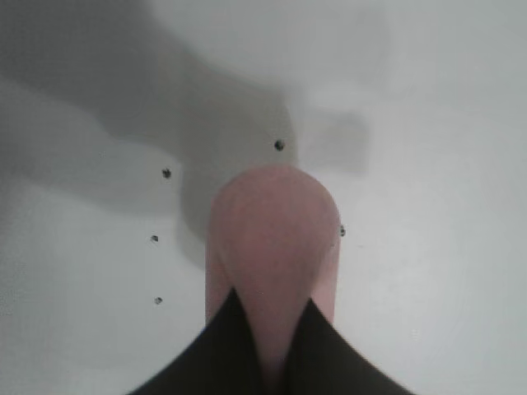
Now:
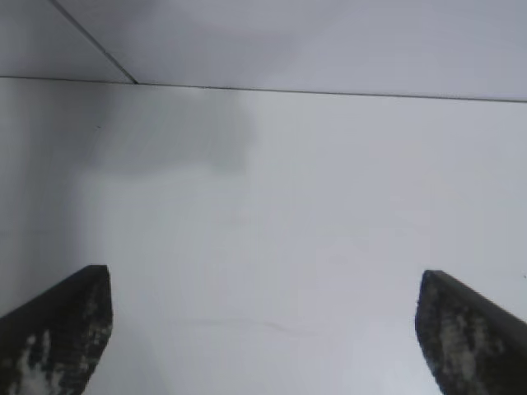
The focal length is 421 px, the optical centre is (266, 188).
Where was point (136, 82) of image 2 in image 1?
out of view
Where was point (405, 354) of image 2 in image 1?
[475, 48]
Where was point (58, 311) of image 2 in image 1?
on the gripper
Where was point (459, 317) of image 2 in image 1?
on the gripper
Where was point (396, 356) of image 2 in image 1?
[460, 52]
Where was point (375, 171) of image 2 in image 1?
out of view
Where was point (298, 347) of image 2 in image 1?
[302, 36]
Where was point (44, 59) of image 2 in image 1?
out of view
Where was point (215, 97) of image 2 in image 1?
out of view
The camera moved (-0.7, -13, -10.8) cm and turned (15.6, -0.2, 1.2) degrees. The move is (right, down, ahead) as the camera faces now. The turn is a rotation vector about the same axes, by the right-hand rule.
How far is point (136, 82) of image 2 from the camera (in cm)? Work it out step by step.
In image 1: out of view, so can't triangulate
Depth ≈ 33.5 cm
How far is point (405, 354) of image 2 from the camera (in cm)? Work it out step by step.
In image 1: (475, 48)
Lens distortion: small
With the camera's turn undone = (475, 48) rotated by (-15.6, 0.2, -1.2) degrees = (464, 163)
Disparity in y = 163 - 354 = -191 px
Pixels from centre = 163 - 188 = -25 px
Depth = (focal length × move down - pixels from centre × move ahead) / disparity = (421 × (-13) - (-25) × (-10.8)) / (-191) = (-5473 - 270) / (-191) = -5743 / (-191) = 30.1 cm
